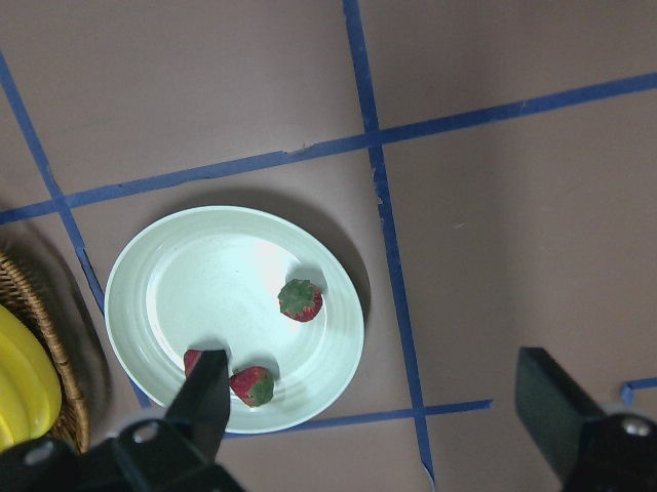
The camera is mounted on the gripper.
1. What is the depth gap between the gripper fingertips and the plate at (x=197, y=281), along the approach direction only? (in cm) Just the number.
20
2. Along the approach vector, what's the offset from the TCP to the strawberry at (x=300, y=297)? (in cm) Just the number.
18
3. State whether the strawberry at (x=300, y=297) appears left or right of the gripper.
left
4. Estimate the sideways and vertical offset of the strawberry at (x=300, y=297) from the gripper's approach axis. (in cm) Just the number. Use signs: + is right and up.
-4, -4
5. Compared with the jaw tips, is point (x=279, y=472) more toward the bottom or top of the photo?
bottom
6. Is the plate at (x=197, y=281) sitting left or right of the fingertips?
left
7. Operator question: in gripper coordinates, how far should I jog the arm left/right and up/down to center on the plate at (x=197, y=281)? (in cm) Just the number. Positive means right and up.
-12, -3
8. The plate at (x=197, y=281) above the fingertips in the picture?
yes
